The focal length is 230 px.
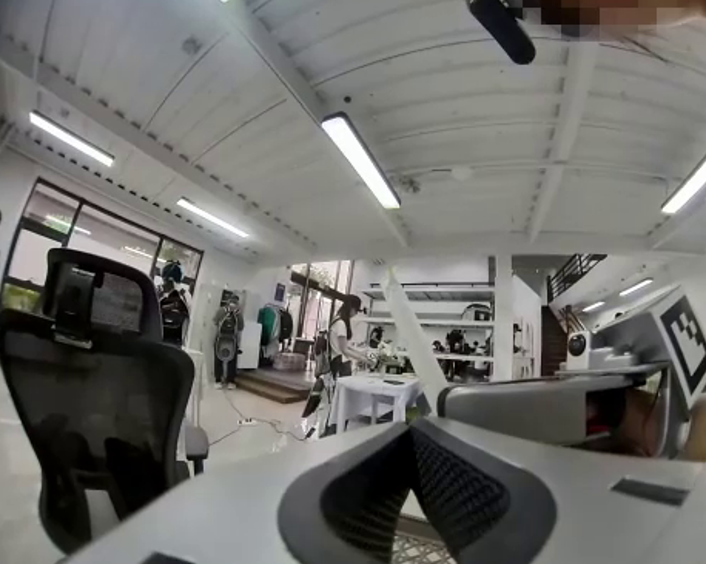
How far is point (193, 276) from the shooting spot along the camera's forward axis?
4.07 meters

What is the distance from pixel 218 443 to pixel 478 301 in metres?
3.28

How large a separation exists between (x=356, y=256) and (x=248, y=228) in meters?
1.82

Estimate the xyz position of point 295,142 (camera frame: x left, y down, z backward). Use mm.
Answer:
(582, -1337, -2119)

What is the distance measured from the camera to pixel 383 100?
156.0cm

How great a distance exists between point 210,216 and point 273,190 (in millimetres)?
959

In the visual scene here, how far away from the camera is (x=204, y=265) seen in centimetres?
420.3

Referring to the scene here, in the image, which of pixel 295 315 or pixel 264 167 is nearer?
pixel 264 167

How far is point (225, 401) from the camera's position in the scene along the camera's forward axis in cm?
273.2

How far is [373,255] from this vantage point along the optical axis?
3813 mm

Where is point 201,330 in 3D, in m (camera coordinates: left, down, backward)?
(2.556, 0.740, -3.600)

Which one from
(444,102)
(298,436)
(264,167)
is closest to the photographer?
(444,102)

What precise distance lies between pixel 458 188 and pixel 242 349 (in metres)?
4.07

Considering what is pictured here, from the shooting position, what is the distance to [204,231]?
419.3 centimetres

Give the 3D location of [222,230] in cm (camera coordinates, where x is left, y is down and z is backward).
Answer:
(243.3, -98.6, -419.7)

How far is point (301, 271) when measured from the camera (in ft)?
15.17

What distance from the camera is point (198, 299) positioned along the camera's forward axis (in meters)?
3.81

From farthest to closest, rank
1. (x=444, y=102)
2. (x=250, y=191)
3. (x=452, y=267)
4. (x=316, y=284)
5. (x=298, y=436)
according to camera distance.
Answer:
(x=316, y=284) > (x=452, y=267) > (x=250, y=191) > (x=298, y=436) > (x=444, y=102)

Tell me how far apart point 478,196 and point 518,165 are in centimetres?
64.1

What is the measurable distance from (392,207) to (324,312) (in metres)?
2.58

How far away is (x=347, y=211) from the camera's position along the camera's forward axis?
3217mm

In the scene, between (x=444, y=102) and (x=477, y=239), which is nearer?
(x=444, y=102)

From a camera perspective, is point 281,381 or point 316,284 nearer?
point 281,381
